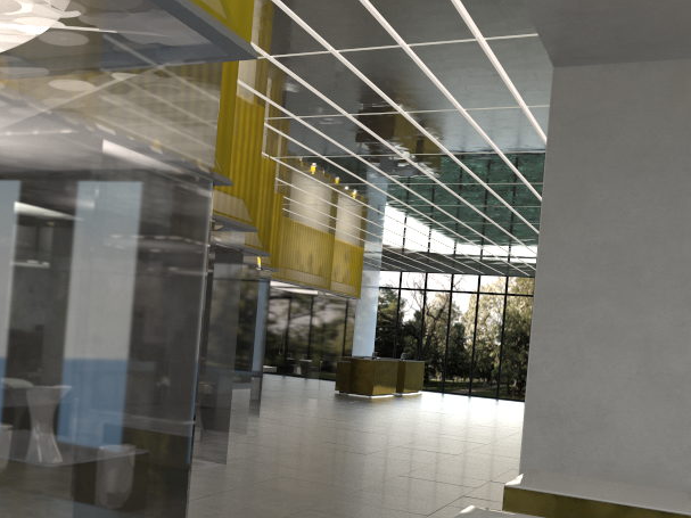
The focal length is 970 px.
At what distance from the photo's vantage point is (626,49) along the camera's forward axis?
446 inches

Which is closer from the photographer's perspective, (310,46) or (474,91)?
(310,46)

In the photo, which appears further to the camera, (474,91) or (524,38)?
(474,91)

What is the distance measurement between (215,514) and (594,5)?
21.6 feet

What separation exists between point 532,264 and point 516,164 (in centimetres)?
2344

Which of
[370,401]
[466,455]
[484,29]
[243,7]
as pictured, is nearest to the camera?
[243,7]

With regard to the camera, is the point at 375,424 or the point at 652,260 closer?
the point at 652,260

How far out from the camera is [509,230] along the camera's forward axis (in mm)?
32418

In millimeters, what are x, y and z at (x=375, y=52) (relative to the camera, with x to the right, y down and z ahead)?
(316, -2620, 13375)

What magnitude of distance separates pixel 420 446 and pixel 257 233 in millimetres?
6113

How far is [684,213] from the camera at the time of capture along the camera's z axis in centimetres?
1153

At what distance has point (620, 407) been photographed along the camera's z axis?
11484 mm

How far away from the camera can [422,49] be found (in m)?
13.2

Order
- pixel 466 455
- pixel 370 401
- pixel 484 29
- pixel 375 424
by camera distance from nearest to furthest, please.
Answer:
pixel 484 29, pixel 466 455, pixel 375 424, pixel 370 401

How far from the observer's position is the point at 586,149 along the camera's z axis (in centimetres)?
1184

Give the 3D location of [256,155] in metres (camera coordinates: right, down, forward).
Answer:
(-1.41, -1.69, 16.34)

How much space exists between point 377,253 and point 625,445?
1248 inches

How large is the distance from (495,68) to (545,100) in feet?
6.41

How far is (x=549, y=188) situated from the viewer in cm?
1190

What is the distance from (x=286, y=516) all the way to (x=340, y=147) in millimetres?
9394

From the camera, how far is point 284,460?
57.6ft

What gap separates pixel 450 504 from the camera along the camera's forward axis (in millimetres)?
14888

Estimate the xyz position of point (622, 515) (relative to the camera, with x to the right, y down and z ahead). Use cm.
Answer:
(200, 198, 843)
